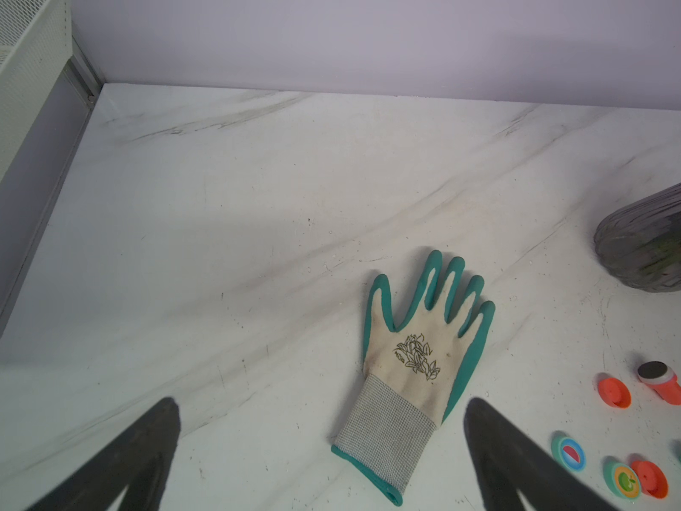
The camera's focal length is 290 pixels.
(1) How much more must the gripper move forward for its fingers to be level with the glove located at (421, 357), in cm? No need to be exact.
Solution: ~15 cm
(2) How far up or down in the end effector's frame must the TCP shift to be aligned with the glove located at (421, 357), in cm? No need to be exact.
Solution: down 13 cm
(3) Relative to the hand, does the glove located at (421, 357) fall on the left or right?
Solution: right
